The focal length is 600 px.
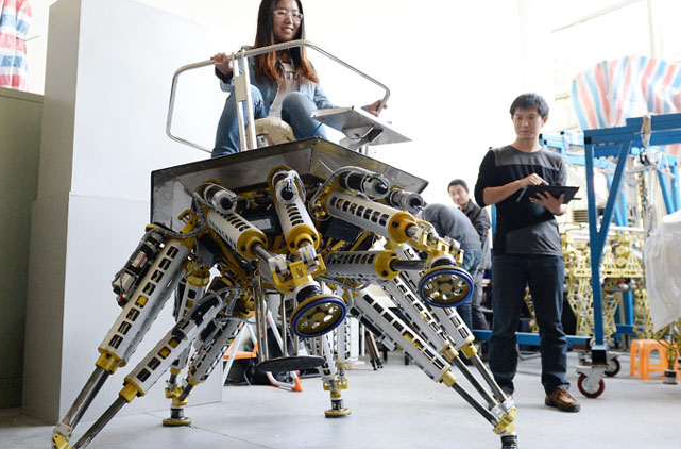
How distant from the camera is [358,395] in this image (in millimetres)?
3246

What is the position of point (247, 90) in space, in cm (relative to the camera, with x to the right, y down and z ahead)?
(-26, -37, 165)

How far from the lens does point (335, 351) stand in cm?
296

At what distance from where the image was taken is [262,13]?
193cm

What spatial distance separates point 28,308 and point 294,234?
6.70 feet

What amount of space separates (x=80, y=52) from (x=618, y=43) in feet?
27.7

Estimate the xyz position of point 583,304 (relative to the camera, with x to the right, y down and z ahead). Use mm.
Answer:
(1840, 608, 4600)

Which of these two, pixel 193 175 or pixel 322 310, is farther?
pixel 193 175

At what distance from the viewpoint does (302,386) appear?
3.58m

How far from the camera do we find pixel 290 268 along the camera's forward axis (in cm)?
125

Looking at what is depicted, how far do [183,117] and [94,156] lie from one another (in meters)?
0.57

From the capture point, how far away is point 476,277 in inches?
217

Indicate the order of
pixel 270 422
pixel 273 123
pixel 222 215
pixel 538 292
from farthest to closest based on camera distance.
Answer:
1. pixel 538 292
2. pixel 270 422
3. pixel 273 123
4. pixel 222 215

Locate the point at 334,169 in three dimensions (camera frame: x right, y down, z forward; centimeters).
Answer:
(-2, -14, 152)

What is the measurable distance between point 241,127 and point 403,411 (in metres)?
1.70

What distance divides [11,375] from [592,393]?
9.71ft

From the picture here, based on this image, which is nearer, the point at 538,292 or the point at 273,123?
the point at 273,123

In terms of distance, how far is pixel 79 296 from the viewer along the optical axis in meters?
2.56

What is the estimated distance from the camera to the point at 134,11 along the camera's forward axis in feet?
9.57

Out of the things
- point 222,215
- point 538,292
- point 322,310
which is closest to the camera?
point 322,310

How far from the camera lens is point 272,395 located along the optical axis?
129 inches

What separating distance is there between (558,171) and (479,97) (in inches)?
237
